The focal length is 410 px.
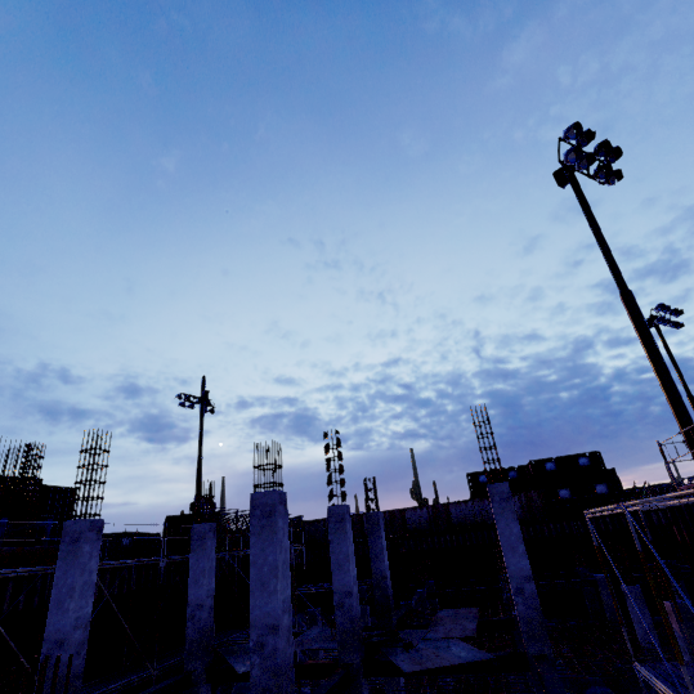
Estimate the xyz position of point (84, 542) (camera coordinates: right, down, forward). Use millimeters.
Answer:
(-6207, 4654, 9580)

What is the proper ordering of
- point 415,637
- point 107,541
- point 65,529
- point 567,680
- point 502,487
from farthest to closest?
1. point 107,541
2. point 567,680
3. point 415,637
4. point 502,487
5. point 65,529

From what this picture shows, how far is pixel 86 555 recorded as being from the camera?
31.4 ft

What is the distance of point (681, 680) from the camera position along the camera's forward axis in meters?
9.82

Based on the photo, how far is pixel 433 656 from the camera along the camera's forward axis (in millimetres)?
10973

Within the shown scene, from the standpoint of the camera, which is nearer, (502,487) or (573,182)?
(502,487)

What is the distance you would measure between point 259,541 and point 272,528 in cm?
36

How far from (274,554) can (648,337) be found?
11643 mm

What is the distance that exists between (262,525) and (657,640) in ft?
62.2

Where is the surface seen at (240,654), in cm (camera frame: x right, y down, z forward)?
(-358, 1035, 1355)

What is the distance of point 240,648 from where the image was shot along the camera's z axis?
14534 mm

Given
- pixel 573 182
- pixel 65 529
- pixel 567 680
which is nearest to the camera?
pixel 65 529

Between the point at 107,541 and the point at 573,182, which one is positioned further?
the point at 107,541

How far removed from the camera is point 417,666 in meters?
10.2

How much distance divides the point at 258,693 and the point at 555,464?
3743cm

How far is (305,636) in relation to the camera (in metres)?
15.3

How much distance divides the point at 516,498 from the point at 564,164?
29.8m

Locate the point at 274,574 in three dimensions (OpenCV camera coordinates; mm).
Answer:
(-1416, 4487, 7959)

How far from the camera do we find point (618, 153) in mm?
14979

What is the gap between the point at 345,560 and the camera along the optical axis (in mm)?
12328

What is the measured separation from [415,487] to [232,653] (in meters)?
36.9

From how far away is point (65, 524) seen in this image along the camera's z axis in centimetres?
981

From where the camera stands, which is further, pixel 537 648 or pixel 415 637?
pixel 415 637
